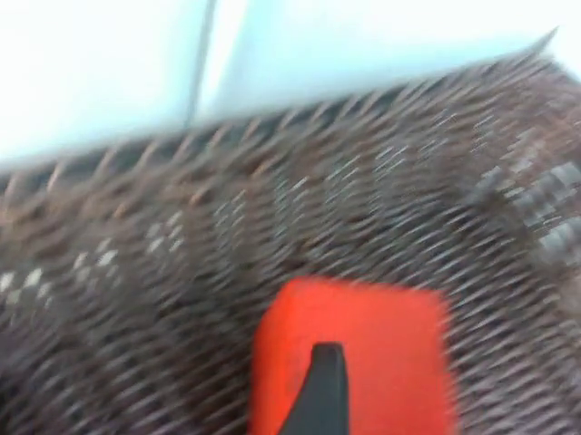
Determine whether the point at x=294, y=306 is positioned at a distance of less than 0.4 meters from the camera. Yes
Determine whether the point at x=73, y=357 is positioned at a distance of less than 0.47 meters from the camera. Yes
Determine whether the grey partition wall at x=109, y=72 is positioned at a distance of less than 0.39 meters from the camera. Yes
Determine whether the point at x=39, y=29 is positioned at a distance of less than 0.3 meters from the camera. Yes
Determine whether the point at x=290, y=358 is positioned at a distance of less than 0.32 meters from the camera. Yes
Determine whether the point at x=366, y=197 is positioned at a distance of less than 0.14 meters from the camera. No
